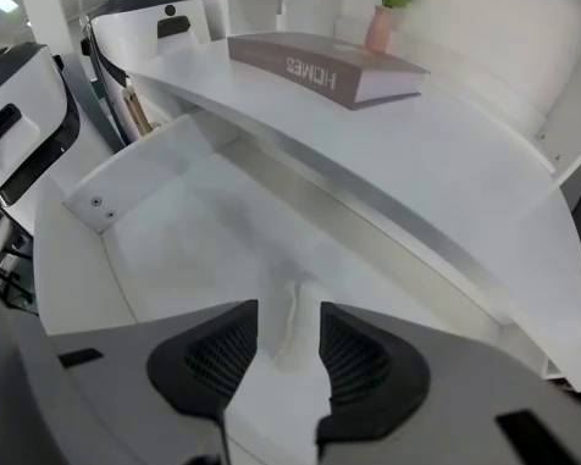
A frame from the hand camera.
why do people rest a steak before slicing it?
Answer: Resting lets the juices settle so less of them runs out when you cut it.
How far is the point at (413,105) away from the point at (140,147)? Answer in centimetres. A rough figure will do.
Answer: 37
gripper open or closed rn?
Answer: Open
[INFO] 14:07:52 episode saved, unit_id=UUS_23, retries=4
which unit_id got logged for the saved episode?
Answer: The logged unit_id is UUS_23.
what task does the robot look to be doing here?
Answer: Reaching into an open drawer
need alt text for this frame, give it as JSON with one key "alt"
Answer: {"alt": "Wrist camera view of a black-fingered gripper over an open white drawer, with a book and a pink vase on the white surface above"}
